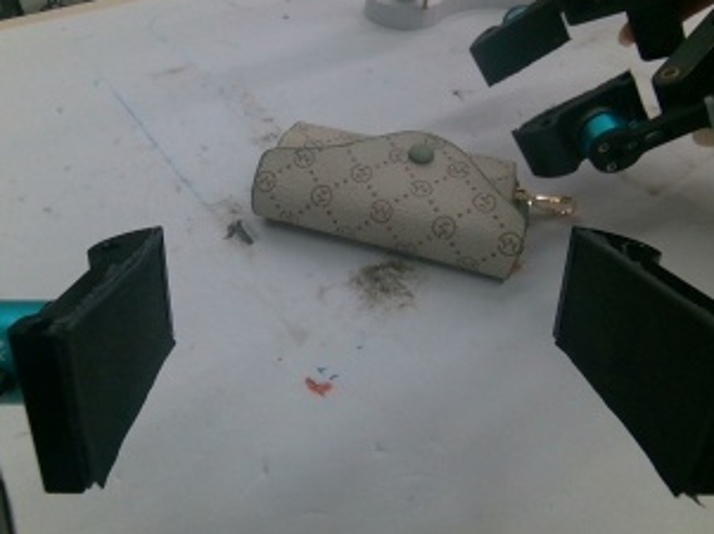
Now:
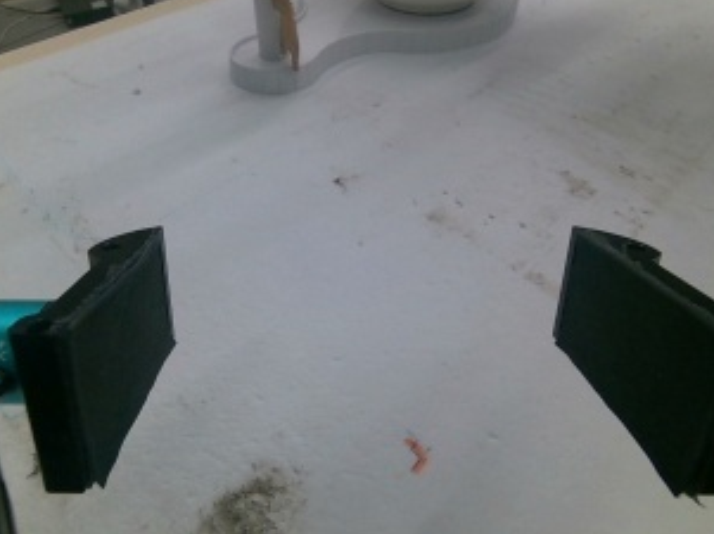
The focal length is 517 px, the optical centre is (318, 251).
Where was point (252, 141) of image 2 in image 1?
[384, 59]
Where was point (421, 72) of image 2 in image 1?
hidden
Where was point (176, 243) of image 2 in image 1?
[324, 118]
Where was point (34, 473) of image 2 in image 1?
[228, 237]
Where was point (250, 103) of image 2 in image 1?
[381, 33]
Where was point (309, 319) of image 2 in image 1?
hidden
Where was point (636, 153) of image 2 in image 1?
out of view
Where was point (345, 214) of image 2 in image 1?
[461, 115]
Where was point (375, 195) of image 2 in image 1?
[487, 105]
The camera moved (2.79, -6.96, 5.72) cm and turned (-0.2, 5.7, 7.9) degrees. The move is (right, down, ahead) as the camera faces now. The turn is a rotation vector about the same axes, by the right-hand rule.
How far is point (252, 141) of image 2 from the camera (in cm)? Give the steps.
In image 1: (384, 59)
Lens distortion: small
Corrected for the turn = (384, 59) rotated by (0.2, -5.7, -7.9) degrees = (305, 54)
Disparity in y = 54 - 141 = -87 px
Pixels from centre = 54 - 251 = -197 px
Depth = (focal length * move down - pixels from centre * move ahead) / disparity = (517 * (-6.96) - (-197) * 5.72) / (-87) = (-3598.32 - (-1126.84)) / (-87) = -2471.48 / (-87) = 28.4 cm
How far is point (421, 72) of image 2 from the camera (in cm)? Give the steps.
In image 1: hidden, so can't triangulate
Estimated depth ≈ 33.3 cm
